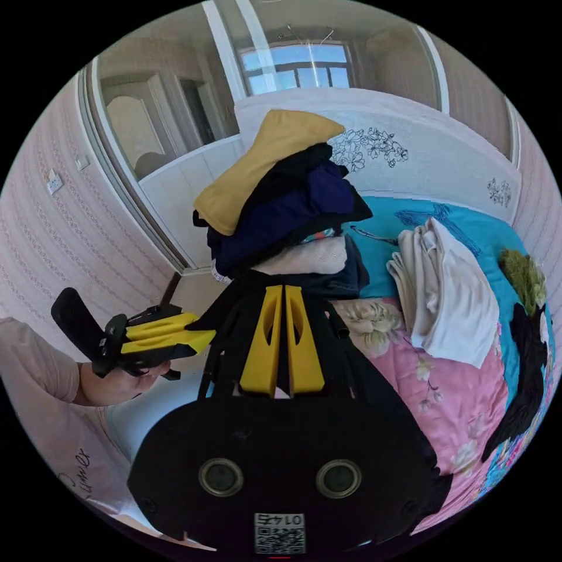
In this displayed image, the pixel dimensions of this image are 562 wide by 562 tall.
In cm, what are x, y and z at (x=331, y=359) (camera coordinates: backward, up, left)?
(-6.8, -3.3, -2.3)

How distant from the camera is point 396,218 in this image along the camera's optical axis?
531 millimetres

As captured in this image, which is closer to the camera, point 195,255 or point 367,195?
point 367,195

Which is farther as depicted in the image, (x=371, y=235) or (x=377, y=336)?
(x=371, y=235)

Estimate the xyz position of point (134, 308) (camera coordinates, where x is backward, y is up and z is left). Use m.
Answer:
(-1.020, -0.180, 1.188)

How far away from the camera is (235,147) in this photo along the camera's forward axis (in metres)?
0.69

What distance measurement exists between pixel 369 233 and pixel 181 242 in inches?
52.63

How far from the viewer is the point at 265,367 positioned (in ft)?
0.21

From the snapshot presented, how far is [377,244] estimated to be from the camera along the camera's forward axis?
1.491 feet

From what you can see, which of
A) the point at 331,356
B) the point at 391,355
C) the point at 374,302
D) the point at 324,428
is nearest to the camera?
the point at 324,428

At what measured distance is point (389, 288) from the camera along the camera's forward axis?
0.35 m

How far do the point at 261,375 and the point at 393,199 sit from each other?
0.92m

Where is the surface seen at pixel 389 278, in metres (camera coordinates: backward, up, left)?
(-0.368, 0.018, -0.280)

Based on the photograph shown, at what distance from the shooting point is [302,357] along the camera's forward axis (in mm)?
70

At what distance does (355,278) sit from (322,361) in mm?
298

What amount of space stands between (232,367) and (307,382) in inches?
1.26

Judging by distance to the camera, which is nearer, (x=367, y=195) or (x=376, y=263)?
(x=376, y=263)

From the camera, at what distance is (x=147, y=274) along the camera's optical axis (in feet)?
3.81

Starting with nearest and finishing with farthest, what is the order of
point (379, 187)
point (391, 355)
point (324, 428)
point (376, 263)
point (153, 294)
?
point (324, 428)
point (391, 355)
point (376, 263)
point (379, 187)
point (153, 294)

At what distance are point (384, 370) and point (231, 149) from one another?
111.0 centimetres

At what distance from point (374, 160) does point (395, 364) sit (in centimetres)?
80.0

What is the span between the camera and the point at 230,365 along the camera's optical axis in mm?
65

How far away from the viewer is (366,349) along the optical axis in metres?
0.26
